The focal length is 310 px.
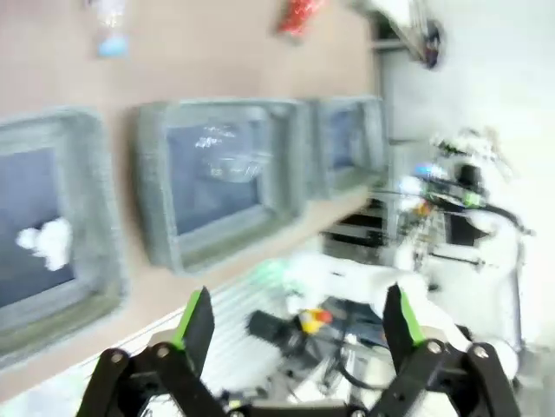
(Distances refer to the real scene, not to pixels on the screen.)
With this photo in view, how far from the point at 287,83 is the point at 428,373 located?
0.603 metres

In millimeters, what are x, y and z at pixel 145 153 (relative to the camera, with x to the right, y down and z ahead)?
(-158, -69, 340)

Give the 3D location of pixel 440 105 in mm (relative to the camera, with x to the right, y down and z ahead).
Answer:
(1665, -1122, 2878)

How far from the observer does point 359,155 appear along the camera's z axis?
0.842 meters

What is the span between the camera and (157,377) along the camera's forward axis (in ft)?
0.281

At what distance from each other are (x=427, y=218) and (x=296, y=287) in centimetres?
171.7

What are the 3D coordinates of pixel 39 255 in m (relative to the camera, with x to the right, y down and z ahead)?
(-0.278, 0.049, 0.285)

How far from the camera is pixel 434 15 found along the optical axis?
2590 millimetres

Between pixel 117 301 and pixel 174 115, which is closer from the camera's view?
pixel 117 301

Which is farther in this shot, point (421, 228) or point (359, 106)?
point (421, 228)

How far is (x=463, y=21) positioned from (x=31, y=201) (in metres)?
3.622

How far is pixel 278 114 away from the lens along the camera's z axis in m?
0.542

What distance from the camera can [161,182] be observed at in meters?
0.334

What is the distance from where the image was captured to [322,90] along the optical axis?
69.9 centimetres

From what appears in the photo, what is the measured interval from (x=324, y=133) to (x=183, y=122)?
0.957 feet

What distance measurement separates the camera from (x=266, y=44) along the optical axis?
1.738ft

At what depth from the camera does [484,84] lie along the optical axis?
100.00 inches

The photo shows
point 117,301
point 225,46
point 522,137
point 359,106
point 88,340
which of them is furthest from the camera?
point 522,137

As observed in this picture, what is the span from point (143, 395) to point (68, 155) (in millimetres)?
313

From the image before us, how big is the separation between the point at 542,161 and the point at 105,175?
3538mm

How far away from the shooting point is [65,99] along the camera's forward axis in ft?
0.946

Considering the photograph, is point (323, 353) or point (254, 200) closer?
point (254, 200)

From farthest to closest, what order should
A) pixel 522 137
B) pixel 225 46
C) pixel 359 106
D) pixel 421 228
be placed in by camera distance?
1. pixel 522 137
2. pixel 421 228
3. pixel 359 106
4. pixel 225 46
